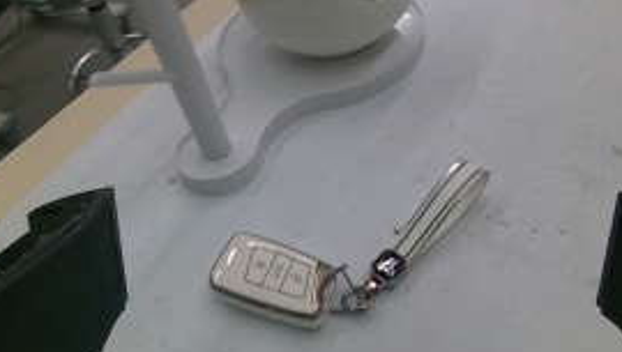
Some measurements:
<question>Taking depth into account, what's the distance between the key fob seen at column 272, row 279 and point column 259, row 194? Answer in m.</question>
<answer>Approximately 0.074 m</answer>
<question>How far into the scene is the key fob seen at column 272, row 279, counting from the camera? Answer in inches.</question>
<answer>Approximately 10.1 in</answer>
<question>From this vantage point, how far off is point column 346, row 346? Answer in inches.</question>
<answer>Approximately 9.6 in</answer>
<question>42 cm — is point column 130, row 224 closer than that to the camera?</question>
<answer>Yes</answer>
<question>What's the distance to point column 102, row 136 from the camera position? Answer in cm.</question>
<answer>Approximately 37.6 cm</answer>
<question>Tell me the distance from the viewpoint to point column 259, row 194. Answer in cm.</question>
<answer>Approximately 31.6 cm</answer>
